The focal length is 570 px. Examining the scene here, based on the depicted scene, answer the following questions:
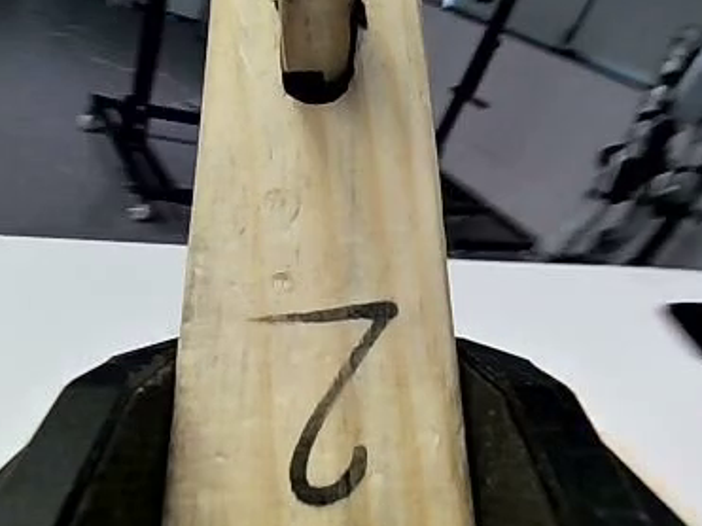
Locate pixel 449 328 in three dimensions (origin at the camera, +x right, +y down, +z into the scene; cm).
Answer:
(1.5, 1.0, 8.5)

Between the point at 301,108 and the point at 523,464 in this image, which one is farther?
the point at 301,108

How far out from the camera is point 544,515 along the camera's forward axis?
0.191 feet

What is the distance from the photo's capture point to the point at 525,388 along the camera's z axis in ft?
0.239

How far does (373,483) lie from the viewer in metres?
0.071

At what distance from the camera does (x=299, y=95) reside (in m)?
0.098

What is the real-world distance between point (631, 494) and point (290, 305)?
1.88 inches

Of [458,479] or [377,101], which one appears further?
[377,101]

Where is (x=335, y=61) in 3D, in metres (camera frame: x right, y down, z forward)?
(-0.003, -0.032, 0.095)

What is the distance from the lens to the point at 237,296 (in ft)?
0.273

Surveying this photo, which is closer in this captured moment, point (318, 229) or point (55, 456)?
point (55, 456)

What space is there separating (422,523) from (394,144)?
57 millimetres

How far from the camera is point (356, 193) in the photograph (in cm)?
9.0

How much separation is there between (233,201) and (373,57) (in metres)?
0.035

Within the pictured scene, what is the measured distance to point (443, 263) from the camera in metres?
0.090

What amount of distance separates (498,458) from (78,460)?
0.159ft

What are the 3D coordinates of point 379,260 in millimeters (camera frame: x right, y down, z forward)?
(4, 0, 86)

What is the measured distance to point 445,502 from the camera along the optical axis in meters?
0.071

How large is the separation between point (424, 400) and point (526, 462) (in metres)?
0.017

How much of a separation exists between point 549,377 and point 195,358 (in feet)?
0.160

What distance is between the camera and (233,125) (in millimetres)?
96
